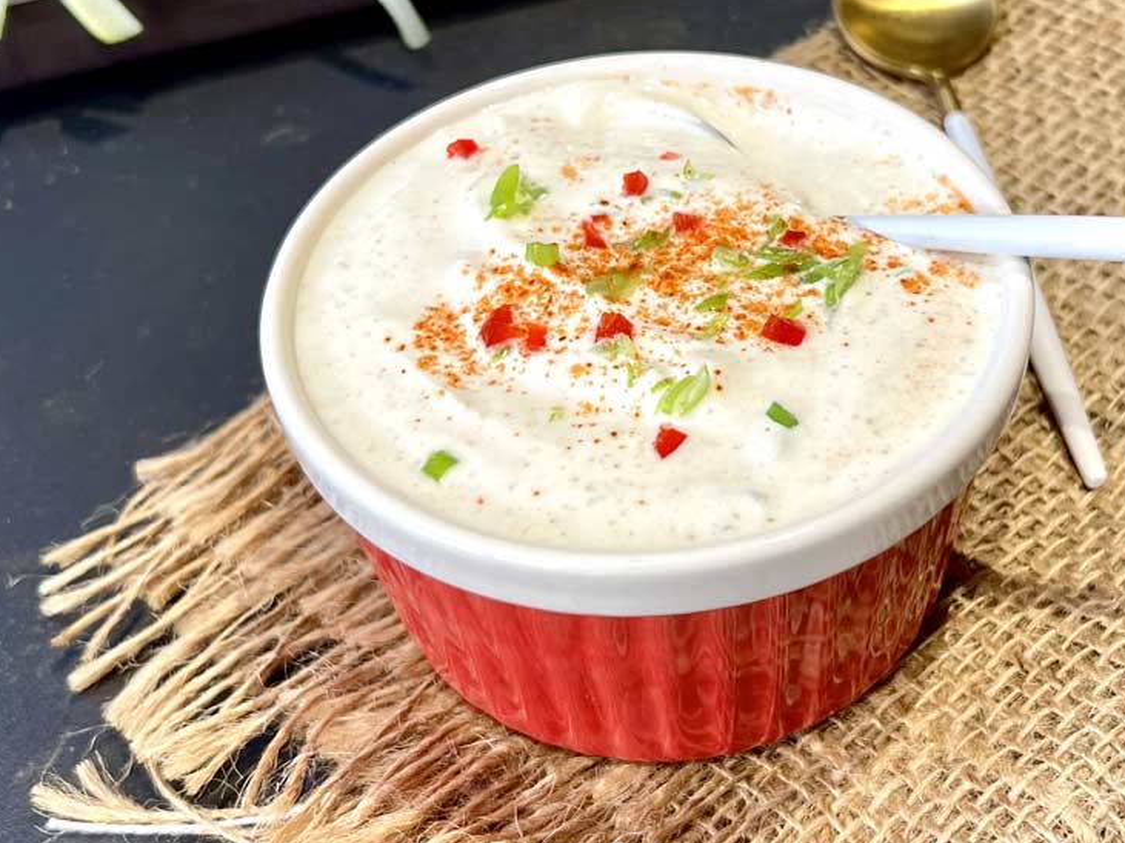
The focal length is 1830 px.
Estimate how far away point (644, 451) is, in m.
0.21
